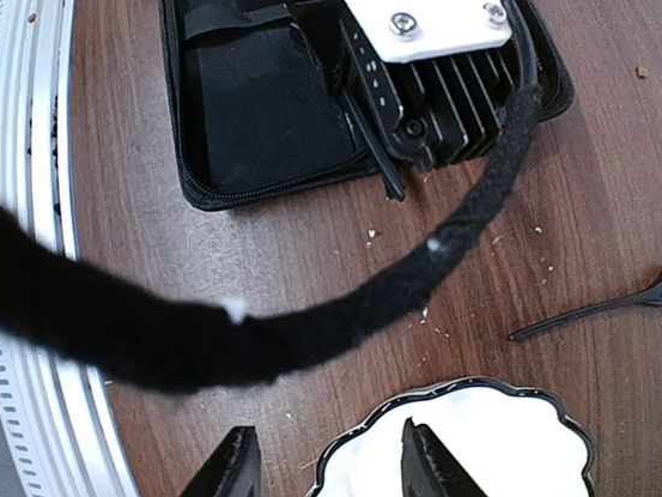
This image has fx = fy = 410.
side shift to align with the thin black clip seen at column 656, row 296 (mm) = right by 183
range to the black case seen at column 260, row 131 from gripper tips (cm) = 15
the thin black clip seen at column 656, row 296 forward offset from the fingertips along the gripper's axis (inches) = 3
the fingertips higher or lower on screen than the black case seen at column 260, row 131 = lower
